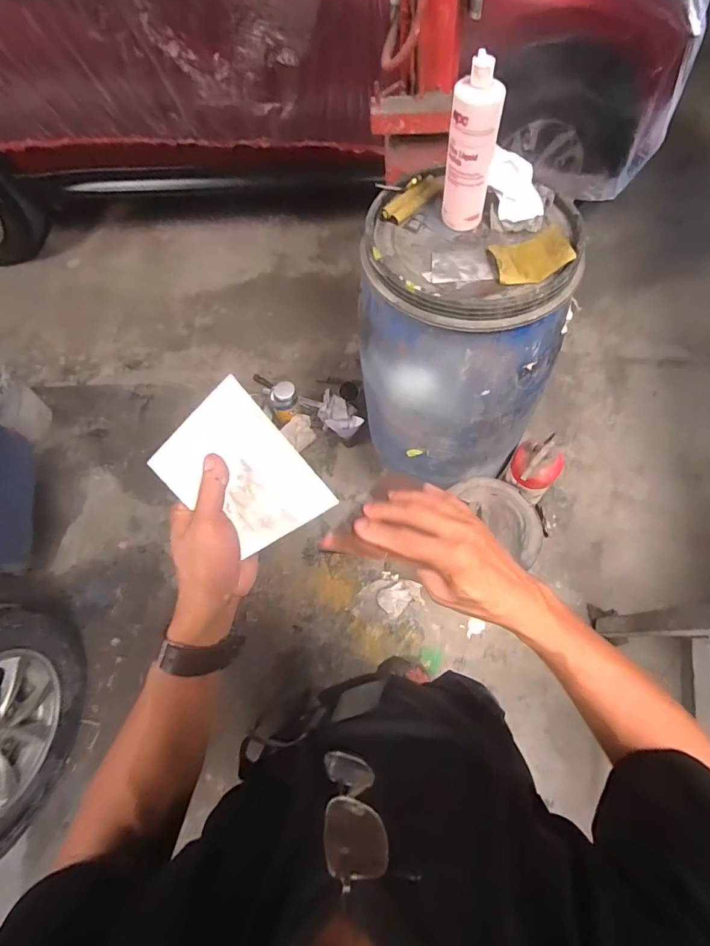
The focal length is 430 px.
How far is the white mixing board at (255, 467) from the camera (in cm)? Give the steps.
Edge pixels: (192, 411), (294, 531)
True size ≈ 13.8 cm
Size in the image = √((294 − 192)² + (531 − 411)²) = 157 px
Depth = focal length × true size / size in the image = 430 × 13.8 / 157 = 37.8 cm
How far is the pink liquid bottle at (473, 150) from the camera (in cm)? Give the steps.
Edge pixels: (485, 49), (450, 230)
True size ≈ 30.8 cm
Size in the image = √((485 − 450)² + (230 − 49)²) = 184 px
Depth = focal length × true size / size in the image = 430 × 30.8 / 184 = 72.0 cm
